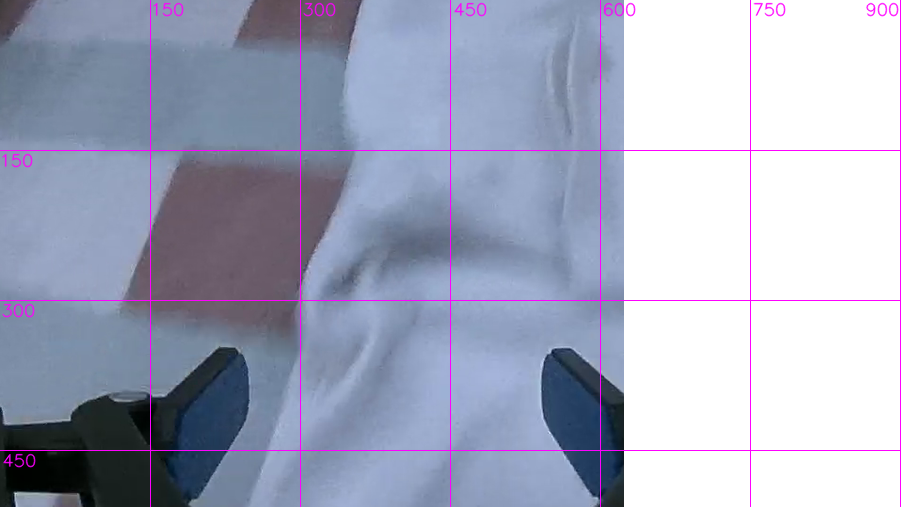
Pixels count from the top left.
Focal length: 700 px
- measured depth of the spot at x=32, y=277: 0.27 meters
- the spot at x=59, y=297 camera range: 0.26 meters
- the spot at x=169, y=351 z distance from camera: 0.24 meters
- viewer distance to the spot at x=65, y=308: 0.26 meters
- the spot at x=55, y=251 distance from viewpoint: 0.27 meters
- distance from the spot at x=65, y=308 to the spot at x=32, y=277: 0.02 meters
